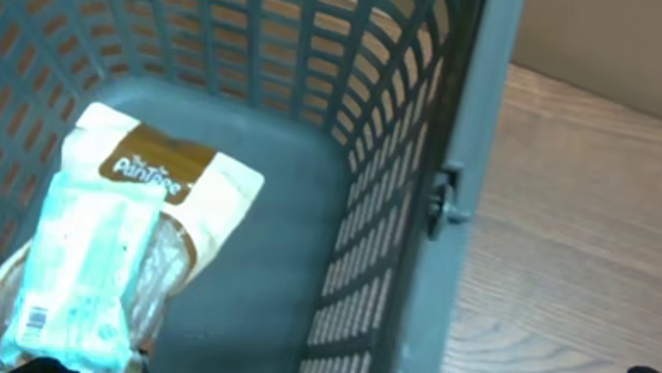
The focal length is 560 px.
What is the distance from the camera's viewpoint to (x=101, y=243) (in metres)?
0.38

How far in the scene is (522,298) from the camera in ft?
1.54

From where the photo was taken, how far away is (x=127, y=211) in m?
0.39

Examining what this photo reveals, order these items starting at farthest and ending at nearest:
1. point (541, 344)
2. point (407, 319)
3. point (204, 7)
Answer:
point (541, 344)
point (204, 7)
point (407, 319)

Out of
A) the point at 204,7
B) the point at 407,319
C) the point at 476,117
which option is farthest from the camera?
the point at 204,7

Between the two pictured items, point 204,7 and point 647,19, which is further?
point 647,19

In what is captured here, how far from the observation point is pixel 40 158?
1.382ft

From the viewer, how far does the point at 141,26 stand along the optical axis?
411 mm

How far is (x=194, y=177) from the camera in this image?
1.424ft

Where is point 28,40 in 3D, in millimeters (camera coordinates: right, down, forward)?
(-200, -97, 371)

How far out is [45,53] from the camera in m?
0.39

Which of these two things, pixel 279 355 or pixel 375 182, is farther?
pixel 279 355

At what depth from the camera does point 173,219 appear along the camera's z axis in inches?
16.24

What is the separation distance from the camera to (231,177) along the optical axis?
449 mm

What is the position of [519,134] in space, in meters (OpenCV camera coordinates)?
(0.178, -0.049, 0.522)

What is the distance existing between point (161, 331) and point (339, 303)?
16.0 centimetres

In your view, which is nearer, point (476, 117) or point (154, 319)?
point (476, 117)

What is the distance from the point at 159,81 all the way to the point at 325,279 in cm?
21.5

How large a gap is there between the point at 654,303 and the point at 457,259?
1.246 ft

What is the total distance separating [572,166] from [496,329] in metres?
0.17

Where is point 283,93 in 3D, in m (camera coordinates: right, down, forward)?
(-0.037, -0.073, 0.437)

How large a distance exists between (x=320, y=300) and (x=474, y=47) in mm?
257

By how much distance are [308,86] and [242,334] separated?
192 mm
